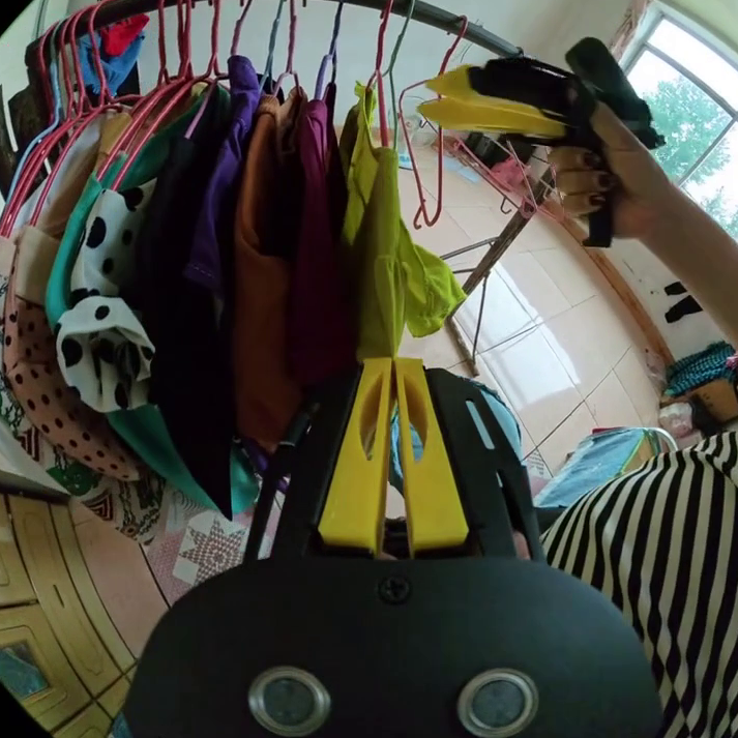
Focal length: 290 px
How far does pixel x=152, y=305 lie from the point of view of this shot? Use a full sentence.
Measured from the camera, pixel x=152, y=305 is 213 mm away.
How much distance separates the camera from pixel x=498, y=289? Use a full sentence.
Judging by eye, pixel x=498, y=289 is 2099 mm from the camera.
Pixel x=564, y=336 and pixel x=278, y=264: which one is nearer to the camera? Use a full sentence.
The nearer to the camera, of pixel x=564, y=336 and pixel x=278, y=264, is pixel x=278, y=264.
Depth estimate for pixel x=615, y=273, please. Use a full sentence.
Pixel x=615, y=273 appears at a camera distance of 2423 mm.
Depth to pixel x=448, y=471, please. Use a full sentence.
Judging by eye, pixel x=448, y=471 is 75 mm from the camera.
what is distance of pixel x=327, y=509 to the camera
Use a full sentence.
The distance from the camera to pixel x=327, y=509 is 68 mm.
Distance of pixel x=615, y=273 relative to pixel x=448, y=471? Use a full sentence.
In the real scene, pixel x=448, y=471 and pixel x=615, y=273 are separated by 3758 mm, point to point.
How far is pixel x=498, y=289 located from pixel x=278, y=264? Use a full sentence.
In the real scene, pixel x=498, y=289 and pixel x=278, y=264 are separated by 2195 mm, point to point.
